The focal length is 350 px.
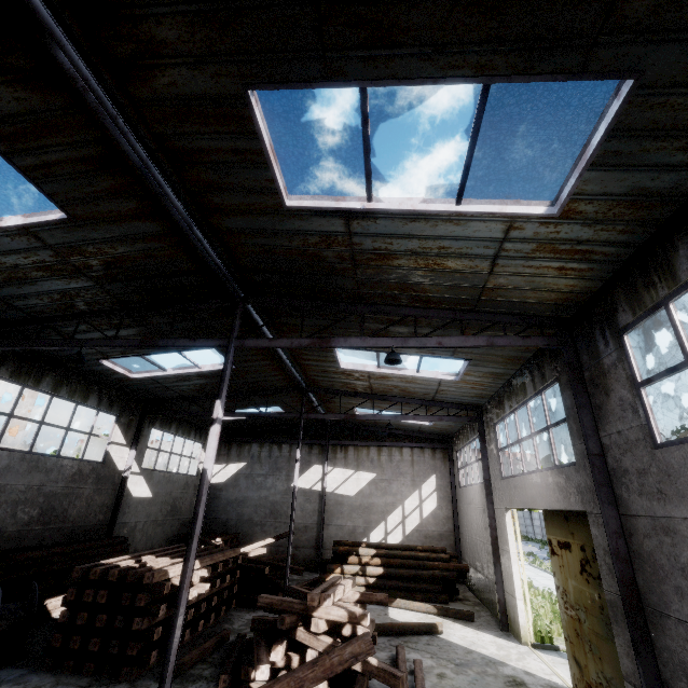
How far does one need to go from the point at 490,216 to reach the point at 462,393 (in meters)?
9.56

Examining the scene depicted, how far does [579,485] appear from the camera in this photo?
7.53m

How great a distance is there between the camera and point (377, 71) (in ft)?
13.0

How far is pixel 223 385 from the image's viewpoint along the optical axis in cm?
808

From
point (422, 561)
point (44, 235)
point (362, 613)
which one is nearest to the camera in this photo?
point (44, 235)

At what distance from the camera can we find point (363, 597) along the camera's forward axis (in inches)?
368

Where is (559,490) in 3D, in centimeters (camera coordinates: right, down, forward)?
(525, 356, 841)

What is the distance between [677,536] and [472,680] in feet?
21.8

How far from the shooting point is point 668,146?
422cm

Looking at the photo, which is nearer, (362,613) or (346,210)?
(346,210)

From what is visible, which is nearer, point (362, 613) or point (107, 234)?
point (107, 234)

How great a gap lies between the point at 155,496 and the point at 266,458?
6.90 meters

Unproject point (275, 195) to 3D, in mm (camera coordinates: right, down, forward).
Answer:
(-1166, -2534, 5890)

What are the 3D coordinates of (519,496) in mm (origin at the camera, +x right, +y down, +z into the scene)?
(5560, 4832, 10937)

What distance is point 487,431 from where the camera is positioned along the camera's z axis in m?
14.2

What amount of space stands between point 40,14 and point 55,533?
50.1 feet

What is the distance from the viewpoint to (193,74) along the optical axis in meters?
4.29

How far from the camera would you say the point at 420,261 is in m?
6.89

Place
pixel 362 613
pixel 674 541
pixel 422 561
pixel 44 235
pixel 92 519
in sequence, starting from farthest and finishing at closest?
pixel 422 561 → pixel 92 519 → pixel 362 613 → pixel 44 235 → pixel 674 541

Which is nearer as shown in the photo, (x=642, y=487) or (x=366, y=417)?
(x=642, y=487)

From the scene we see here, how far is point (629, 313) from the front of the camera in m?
5.97

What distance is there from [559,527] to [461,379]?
17.0 ft

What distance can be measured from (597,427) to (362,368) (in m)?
7.66
